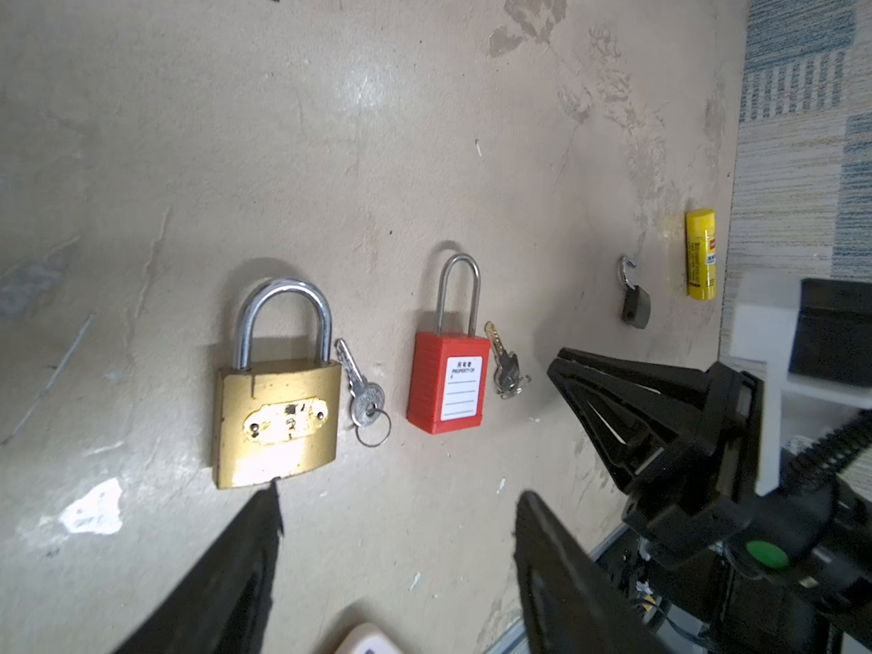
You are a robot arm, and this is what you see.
To bring the steel shackle at [273, 288] over to the padlock at [277, 398], does the robot need to move it down or up in the image?
[A] down
[B] up
Answer: A
Does the padlock at [277, 398] have a width larger than 2.4 cm?
[A] Yes
[B] No
Answer: A
